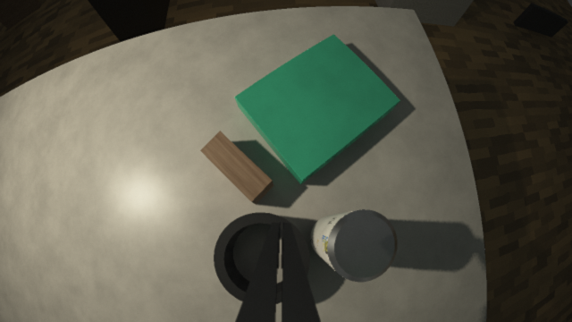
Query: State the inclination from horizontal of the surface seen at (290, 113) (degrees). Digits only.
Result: 0
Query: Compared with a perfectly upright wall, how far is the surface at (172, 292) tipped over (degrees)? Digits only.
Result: 90
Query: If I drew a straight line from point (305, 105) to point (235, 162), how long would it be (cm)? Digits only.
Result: 10.5
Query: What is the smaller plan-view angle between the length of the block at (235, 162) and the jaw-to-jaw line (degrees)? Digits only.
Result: 41
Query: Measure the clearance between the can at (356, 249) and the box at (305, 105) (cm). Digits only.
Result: 4.7
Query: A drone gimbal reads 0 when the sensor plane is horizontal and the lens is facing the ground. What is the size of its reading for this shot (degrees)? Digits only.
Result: 13
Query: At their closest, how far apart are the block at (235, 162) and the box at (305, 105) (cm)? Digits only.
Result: 2.6
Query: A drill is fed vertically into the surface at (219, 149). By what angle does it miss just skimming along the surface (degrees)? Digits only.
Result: 90
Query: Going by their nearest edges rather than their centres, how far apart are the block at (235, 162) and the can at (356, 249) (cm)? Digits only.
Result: 6.7
